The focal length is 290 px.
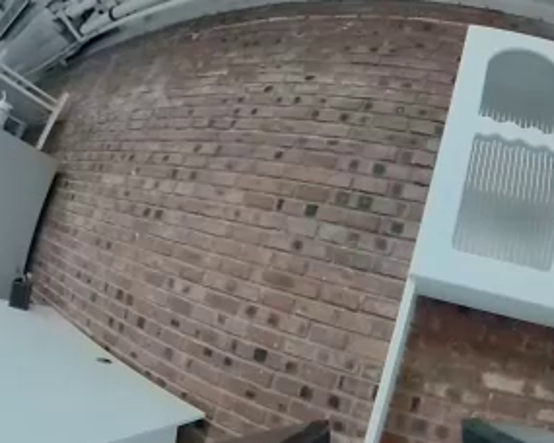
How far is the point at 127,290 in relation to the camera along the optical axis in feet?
4.33

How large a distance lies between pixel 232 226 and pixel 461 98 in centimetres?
85.3

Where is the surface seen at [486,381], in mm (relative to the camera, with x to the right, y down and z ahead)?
(530, 427, 563)

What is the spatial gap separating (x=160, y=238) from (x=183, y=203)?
174 mm

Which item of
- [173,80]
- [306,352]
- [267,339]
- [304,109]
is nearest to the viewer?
[306,352]

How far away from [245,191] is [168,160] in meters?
0.53

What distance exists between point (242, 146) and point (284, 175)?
0.879ft

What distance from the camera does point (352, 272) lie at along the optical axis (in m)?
0.85

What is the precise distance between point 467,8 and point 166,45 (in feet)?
6.04

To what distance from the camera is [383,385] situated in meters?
0.43

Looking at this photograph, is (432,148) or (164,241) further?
(164,241)

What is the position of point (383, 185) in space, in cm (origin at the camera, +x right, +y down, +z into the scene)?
(33.0, -12.3, 90.5)

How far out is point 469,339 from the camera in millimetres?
626

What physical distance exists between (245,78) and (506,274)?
1.40m

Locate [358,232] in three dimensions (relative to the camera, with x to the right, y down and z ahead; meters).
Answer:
(0.246, 0.030, 0.890)

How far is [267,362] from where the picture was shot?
89.5 centimetres

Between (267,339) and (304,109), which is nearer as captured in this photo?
(267,339)

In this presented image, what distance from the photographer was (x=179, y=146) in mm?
1455

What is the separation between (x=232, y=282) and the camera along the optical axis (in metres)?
1.05

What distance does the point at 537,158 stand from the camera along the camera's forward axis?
415 mm

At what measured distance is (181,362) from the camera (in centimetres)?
105.9

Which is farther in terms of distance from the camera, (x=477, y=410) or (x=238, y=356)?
(x=238, y=356)

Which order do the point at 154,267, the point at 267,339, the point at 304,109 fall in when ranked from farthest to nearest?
the point at 154,267 > the point at 304,109 > the point at 267,339
